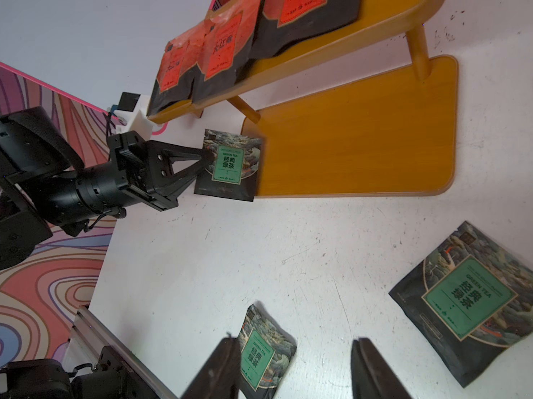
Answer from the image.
Does a 7 cm opening suffice to grasp the green label at (468, 296) across its width?
=> Yep
How far is the green label at (468, 296) from where the picture was taken?
=> Roughly 18.6 cm.
